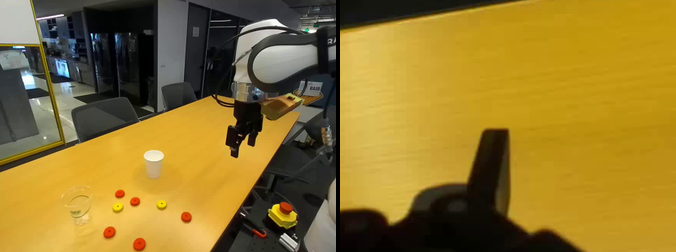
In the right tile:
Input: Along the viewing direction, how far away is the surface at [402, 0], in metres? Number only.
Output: 1.497
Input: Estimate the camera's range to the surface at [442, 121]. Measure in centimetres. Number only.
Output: 46.9
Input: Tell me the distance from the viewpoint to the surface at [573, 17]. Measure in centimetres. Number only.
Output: 42.1
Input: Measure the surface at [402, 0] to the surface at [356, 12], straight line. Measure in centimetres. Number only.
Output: 13.6
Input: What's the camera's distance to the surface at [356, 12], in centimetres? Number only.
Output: 153.5
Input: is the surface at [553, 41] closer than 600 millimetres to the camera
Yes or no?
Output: yes
